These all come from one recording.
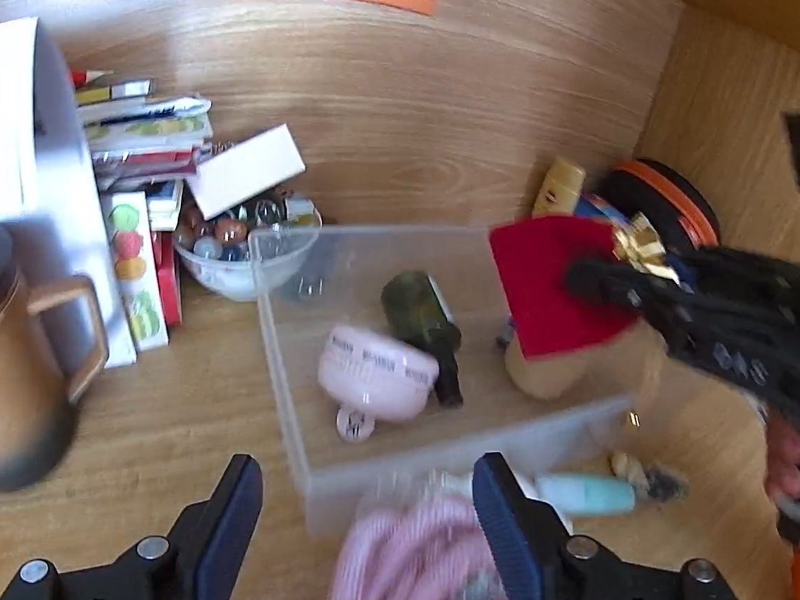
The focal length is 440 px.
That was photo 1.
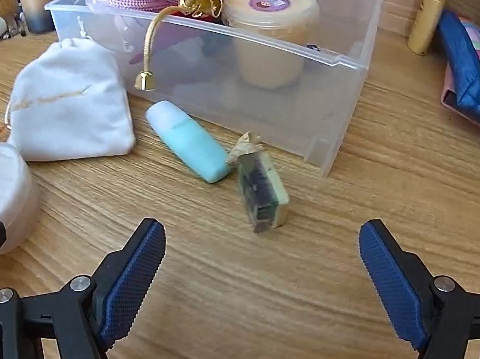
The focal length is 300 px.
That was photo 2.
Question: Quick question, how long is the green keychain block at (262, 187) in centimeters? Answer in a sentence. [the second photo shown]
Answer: The true length of the green keychain block at (262, 187), not its pixel size, is 4.1 cm.

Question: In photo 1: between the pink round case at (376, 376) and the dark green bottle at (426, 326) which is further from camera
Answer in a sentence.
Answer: Of the pink round case at (376, 376) and the dark green bottle at (426, 326), the more remote from the camera is the dark green bottle.

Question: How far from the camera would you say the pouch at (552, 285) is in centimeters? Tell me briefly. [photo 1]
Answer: The pouch at (552, 285) sits 19.8 cm from the camera.

